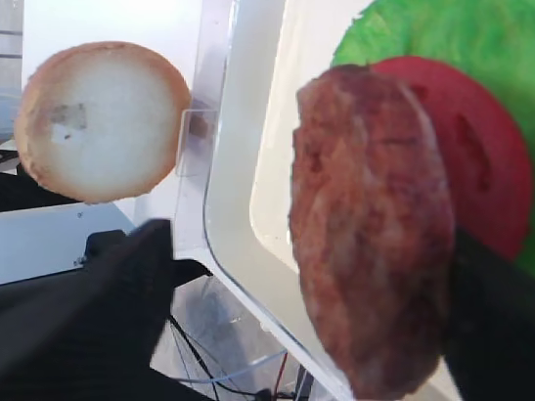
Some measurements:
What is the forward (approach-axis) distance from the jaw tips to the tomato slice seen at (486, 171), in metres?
0.018 m
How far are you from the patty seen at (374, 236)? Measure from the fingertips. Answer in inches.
1.1 in
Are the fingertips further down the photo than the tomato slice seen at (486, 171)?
yes
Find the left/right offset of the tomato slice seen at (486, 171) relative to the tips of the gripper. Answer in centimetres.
5.3 cm to the right
